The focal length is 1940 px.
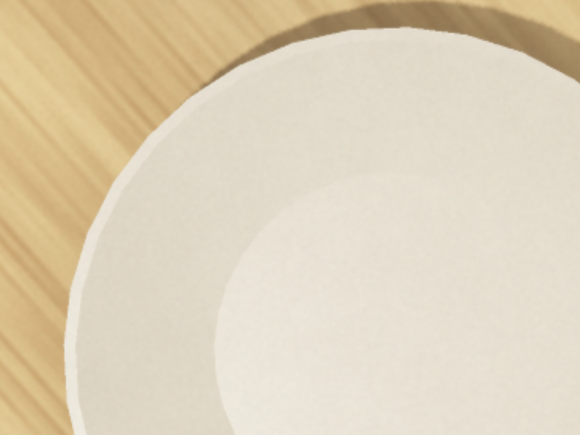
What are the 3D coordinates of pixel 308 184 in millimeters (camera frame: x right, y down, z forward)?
(5, -9, 519)

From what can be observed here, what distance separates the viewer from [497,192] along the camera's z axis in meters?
0.516

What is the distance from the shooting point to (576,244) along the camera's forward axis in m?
0.513

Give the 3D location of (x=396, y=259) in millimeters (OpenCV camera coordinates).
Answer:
(29, 11, 520)

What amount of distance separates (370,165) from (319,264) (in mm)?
30

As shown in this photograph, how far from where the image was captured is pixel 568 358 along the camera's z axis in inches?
20.39

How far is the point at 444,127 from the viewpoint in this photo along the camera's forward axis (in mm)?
511

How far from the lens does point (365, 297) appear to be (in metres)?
0.521

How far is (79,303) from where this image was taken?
504 mm

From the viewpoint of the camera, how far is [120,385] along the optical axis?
511mm

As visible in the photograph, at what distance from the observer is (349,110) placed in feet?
1.673

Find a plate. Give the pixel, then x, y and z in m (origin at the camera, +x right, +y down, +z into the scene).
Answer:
(395, 357), at (0.028, 0.038, 0.521)
